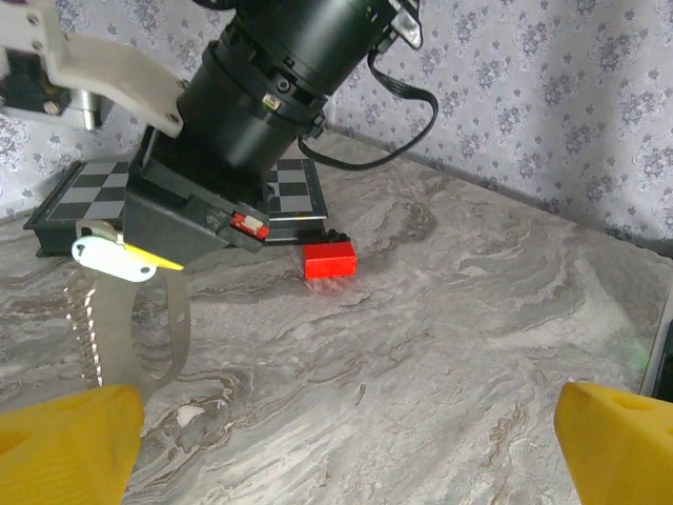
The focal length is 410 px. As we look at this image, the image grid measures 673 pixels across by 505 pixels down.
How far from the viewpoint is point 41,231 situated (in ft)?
1.569

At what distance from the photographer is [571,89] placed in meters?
0.637

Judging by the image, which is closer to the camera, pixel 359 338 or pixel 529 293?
pixel 359 338

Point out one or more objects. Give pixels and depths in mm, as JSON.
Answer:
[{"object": "small red block", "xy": [329, 260], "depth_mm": 479}]

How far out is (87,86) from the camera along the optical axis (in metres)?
0.168

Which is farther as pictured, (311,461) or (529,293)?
(529,293)

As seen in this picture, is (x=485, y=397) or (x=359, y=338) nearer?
(x=485, y=397)

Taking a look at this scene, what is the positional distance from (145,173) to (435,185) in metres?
0.593

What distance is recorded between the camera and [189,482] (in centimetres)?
30.0

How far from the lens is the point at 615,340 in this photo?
1.444ft

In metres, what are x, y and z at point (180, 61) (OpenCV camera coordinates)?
(-0.265, -0.315, 0.672)

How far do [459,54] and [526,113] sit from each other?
159 millimetres

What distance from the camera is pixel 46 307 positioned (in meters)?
0.428

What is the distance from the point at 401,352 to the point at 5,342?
0.380 meters

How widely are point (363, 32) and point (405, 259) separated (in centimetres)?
38.4

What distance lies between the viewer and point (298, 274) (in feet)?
1.632

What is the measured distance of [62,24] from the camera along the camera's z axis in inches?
20.96

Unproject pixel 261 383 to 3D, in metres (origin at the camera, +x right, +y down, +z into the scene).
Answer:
(-0.073, 0.118, 0.372)
